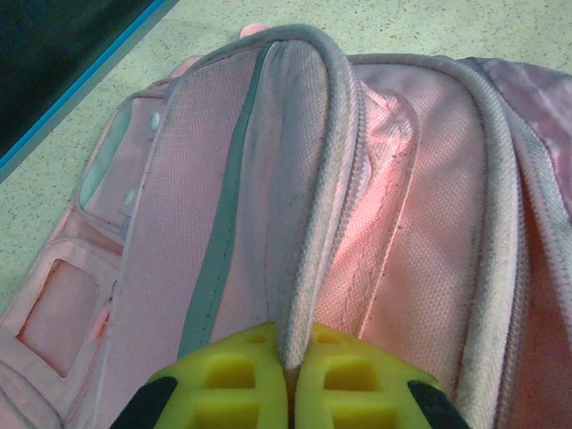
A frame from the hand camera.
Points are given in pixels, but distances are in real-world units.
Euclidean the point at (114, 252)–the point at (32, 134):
21.6 cm
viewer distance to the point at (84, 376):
29.1 cm
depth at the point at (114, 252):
32.1 cm
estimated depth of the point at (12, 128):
40.7 cm
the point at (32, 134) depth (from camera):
41.3 cm
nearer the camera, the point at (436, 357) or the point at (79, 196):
the point at (436, 357)
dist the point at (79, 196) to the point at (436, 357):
36.6 cm
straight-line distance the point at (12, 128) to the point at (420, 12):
49.9 cm
